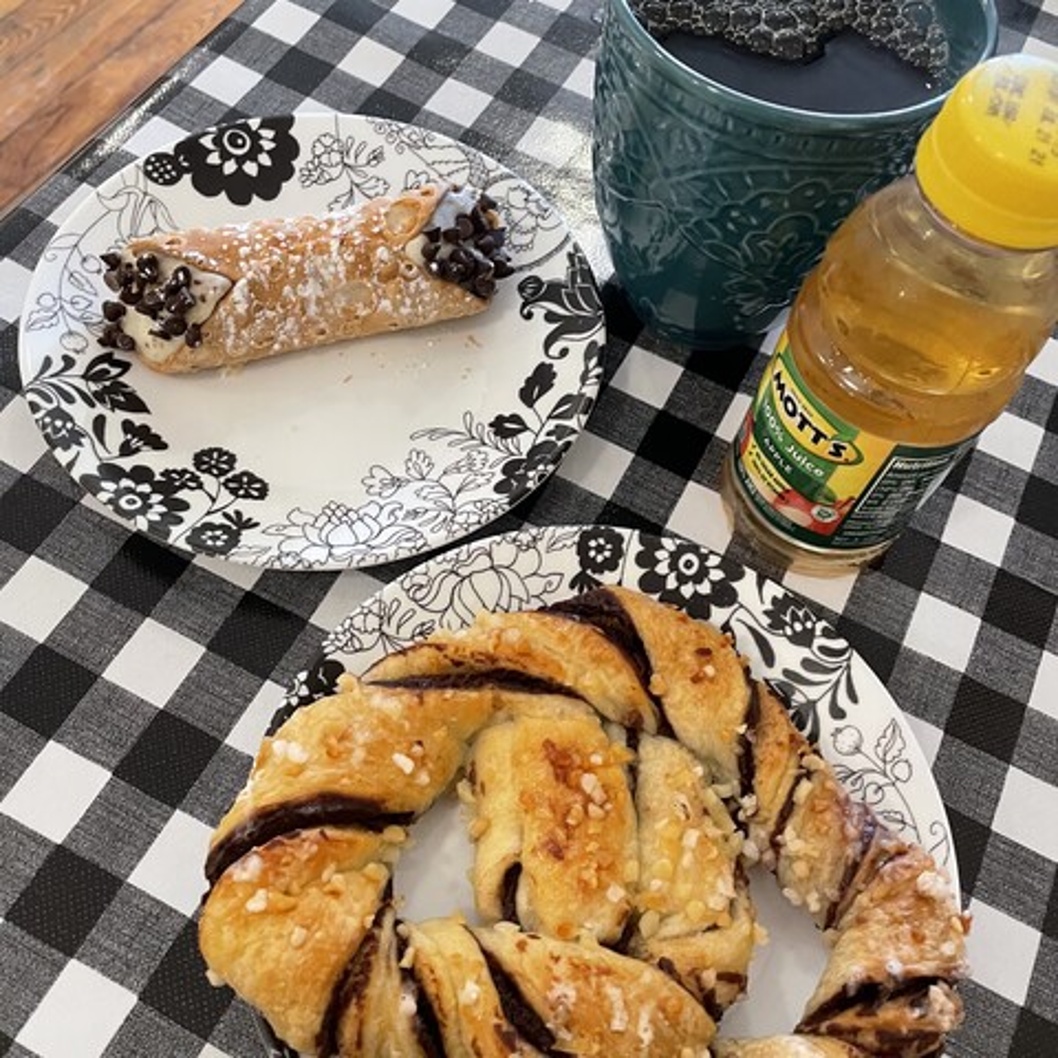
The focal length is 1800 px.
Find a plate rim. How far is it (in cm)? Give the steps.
Pixel: (371, 549)
Edge pixels: (18, 347), (600, 364)
Size in the image = sqrt((600 - 18)^2 + (364 - 347)^2) = 582 px
Actual size ≈ 20.5 cm
Depth = focal length * actual size / size in the image = 1800 * 20.5 / 582 = 63.4 cm
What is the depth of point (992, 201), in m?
0.492
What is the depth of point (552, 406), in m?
0.650
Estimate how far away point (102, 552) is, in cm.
63.1
